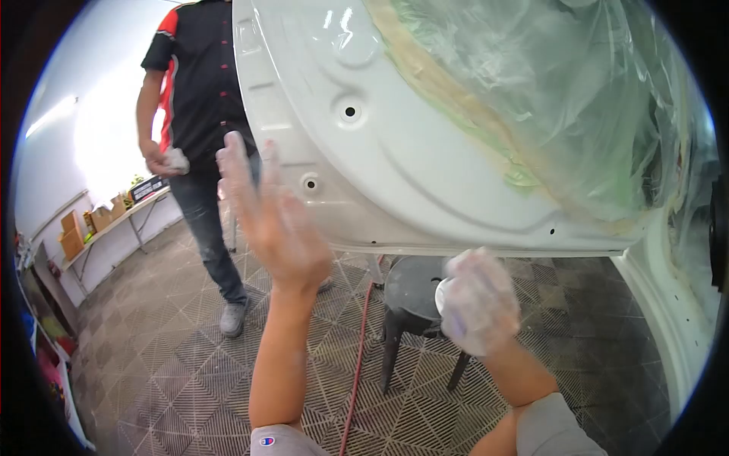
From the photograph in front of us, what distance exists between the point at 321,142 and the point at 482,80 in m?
0.146

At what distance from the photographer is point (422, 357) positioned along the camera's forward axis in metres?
0.832

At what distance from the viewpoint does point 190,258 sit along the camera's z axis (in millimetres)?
1365

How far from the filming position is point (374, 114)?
17.4 centimetres

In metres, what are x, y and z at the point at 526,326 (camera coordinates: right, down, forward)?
(0.756, 0.460, 0.902)

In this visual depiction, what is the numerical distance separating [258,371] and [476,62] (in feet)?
1.300

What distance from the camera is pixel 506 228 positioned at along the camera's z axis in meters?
0.233

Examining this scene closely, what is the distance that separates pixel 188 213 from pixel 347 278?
87.4 cm

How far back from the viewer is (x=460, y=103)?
0.158m

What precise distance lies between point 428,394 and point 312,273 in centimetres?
77.9

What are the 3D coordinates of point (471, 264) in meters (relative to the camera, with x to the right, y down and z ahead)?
(0.078, 0.025, 0.173)

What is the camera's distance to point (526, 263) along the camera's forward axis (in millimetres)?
1368

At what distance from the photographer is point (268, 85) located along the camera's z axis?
19.6 cm

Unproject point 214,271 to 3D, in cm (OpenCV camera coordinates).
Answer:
(-66.6, 16.2, 79.6)

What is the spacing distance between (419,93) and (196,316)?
4.390 ft

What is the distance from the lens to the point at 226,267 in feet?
2.531

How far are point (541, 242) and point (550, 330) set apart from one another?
1054 millimetres

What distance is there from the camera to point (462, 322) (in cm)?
16.6
